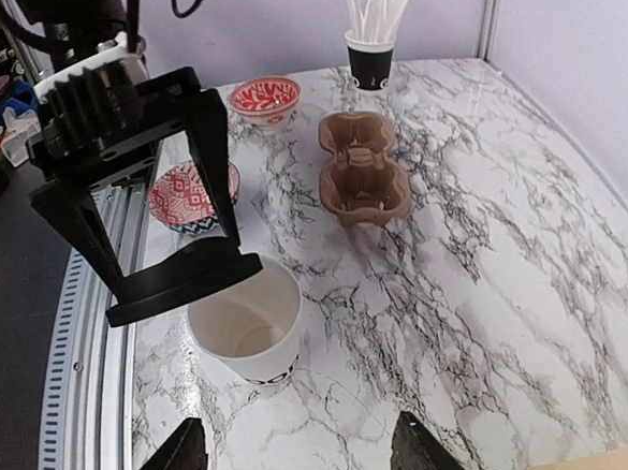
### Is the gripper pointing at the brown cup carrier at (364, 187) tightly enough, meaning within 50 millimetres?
Nope.

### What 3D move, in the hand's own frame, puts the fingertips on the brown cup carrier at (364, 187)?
Right by 90 millimetres / down by 46 millimetres / forward by 392 millimetres.

